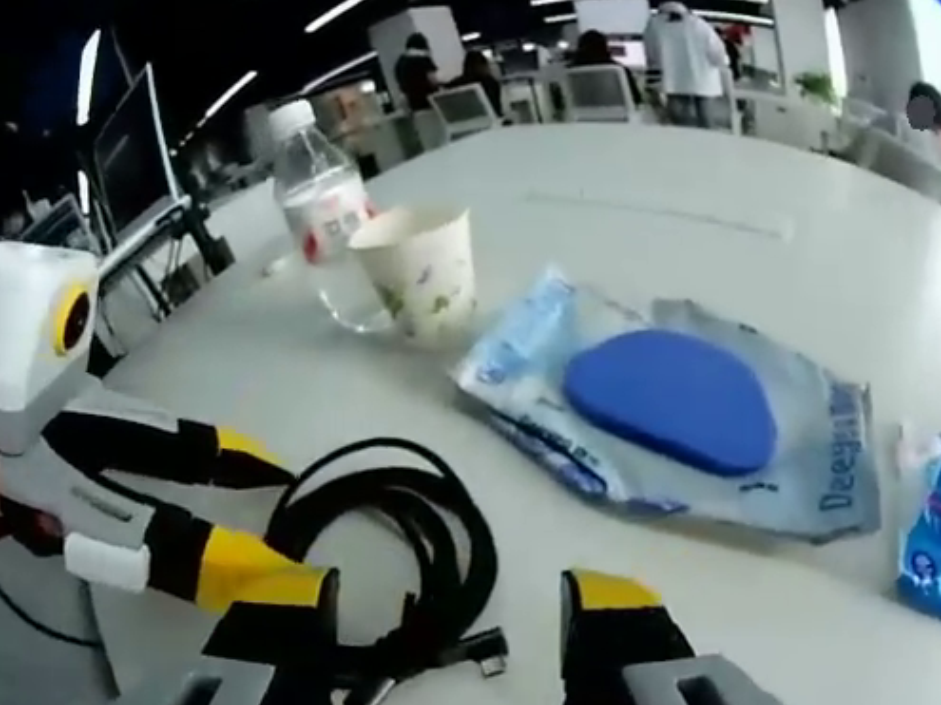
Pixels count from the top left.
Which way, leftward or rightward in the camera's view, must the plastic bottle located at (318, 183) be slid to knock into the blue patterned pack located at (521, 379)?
Rightward.
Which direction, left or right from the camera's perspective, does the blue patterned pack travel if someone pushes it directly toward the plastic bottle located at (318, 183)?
Left.
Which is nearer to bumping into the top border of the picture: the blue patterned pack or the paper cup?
The paper cup.
